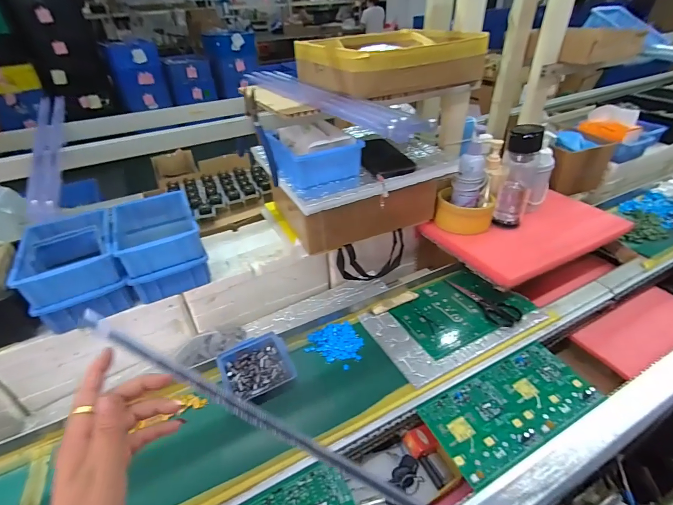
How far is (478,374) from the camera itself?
562 mm

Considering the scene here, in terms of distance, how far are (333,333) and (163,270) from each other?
12.23 inches

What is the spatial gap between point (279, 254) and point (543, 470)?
54.2cm

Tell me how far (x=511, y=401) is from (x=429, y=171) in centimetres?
40.6

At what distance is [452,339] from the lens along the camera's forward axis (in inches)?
23.43

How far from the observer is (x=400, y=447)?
0.55 meters

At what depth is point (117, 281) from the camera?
573mm

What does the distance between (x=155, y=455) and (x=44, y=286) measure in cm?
29.5

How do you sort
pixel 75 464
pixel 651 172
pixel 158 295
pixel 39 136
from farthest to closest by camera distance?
1. pixel 651 172
2. pixel 158 295
3. pixel 39 136
4. pixel 75 464

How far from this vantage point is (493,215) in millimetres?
776

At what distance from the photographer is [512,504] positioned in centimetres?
41.3

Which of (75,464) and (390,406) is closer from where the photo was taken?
(75,464)

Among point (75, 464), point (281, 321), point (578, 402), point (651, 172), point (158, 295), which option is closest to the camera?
point (75, 464)

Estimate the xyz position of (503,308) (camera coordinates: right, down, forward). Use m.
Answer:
(0.309, 0.103, 0.642)

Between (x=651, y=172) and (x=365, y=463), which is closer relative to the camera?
(x=365, y=463)

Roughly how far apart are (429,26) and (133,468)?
91.6 cm

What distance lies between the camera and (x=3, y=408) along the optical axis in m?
0.58

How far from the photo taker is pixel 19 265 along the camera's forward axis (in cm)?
52.9

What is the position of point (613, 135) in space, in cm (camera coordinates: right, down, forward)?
(85.1, -36.0, 107.1)

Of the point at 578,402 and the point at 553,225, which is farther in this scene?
the point at 553,225

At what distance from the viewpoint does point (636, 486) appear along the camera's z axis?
64.2 cm

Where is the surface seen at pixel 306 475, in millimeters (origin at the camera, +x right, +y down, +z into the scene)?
(-39, 290, 454)

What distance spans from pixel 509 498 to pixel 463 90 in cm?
69.2
